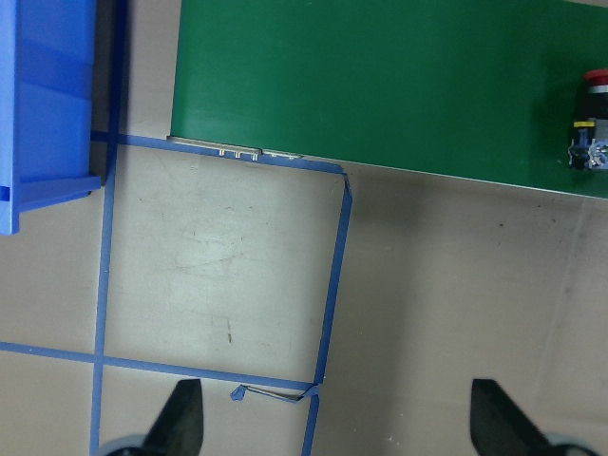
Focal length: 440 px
Input: Which has the larger distance to the camera, the spot at (552,259) or the spot at (41,101)? Tell me briefly.
Output: The spot at (552,259), by depth.
Input: How far into the scene is the spot at (351,221), counting from the camera? I need it in centimeters. Tell me briefly.
Output: About 45.3 centimeters from the camera.
Input: Guess how far the spot at (256,368) is from the lens. I need it in centimeters. Tell me briefly.
Output: That's 48.2 centimeters.
Input: What is the depth value of the spot at (156,383)? I need it in centimeters. Tell me briefly.
Output: 48.6 centimeters.
Input: More than 20 centimeters between the camera and the spot at (542,427)? Return a boolean.
Output: true
Input: how far away is the spot at (168,283) from the camera in this shot
I need it in centimeters. Tell me briefly.
Output: Its depth is about 46.5 centimeters.
